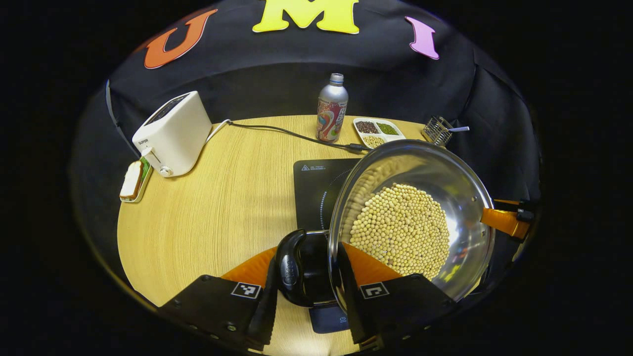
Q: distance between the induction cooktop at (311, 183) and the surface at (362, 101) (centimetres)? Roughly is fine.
Around 39 cm, point to point.
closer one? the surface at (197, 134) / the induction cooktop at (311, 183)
It's the induction cooktop at (311, 183).
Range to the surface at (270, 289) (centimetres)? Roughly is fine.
It's roughly 7 cm from the lens.
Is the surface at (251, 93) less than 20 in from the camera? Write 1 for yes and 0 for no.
1
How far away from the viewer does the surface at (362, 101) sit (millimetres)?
Estimated at 442 mm.
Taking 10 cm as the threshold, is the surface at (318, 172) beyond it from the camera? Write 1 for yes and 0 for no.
1
